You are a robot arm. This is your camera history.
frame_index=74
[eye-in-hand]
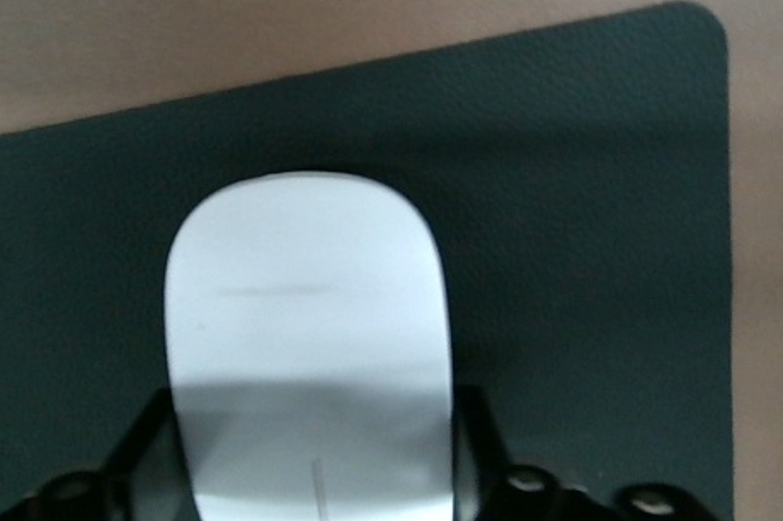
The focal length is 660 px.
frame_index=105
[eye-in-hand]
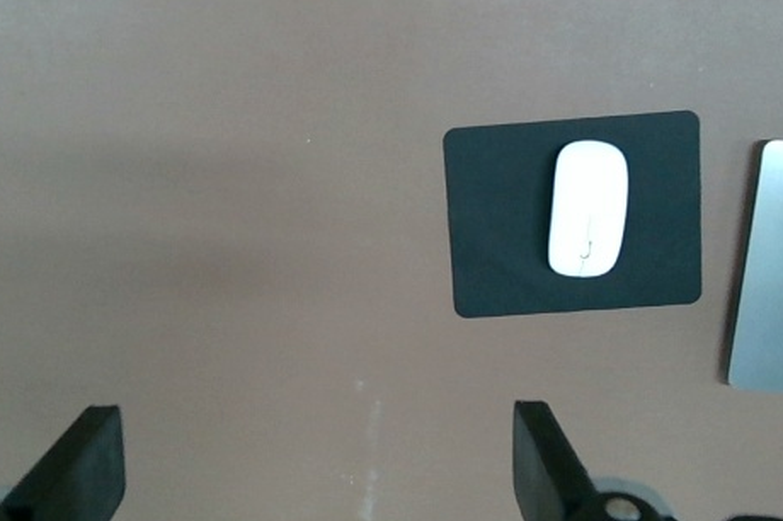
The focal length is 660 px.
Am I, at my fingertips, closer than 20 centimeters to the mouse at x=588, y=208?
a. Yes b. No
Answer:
b.
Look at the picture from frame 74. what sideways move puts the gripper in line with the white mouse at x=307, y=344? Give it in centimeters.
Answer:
Left 0.1 centimeters.
